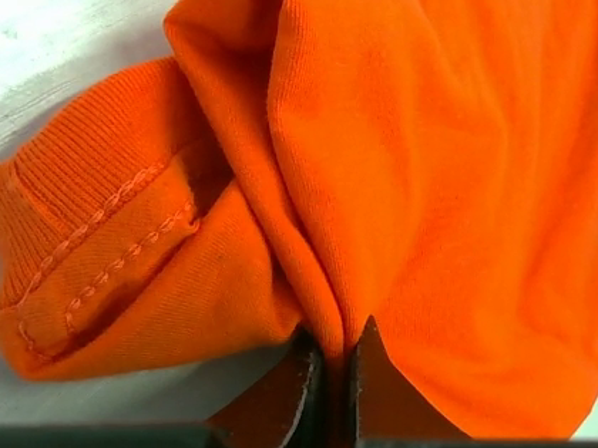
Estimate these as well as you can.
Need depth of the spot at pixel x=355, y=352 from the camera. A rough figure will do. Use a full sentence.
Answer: The depth of the spot at pixel x=355, y=352 is 4 inches.
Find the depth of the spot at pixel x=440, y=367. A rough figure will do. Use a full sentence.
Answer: Looking through the camera, the spot at pixel x=440, y=367 is about 6 inches away.
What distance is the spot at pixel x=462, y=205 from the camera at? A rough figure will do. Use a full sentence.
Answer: Relative to the camera, the spot at pixel x=462, y=205 sits at a depth of 6 inches.
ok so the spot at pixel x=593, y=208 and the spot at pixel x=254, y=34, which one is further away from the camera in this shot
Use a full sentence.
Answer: Of the spot at pixel x=593, y=208 and the spot at pixel x=254, y=34, the more distant from the viewpoint is the spot at pixel x=593, y=208.
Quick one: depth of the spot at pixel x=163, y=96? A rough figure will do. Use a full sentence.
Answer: The camera is separated from the spot at pixel x=163, y=96 by 4 inches.
